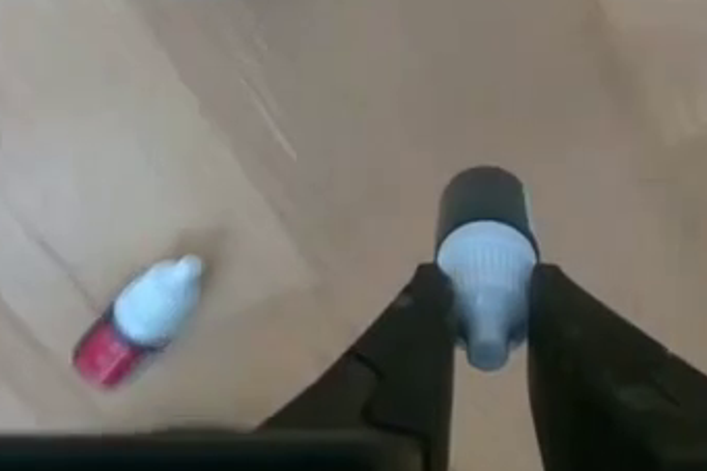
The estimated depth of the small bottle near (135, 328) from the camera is 17 centimetres.
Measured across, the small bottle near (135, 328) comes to 2 centimetres.
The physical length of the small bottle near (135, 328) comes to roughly 5 centimetres.
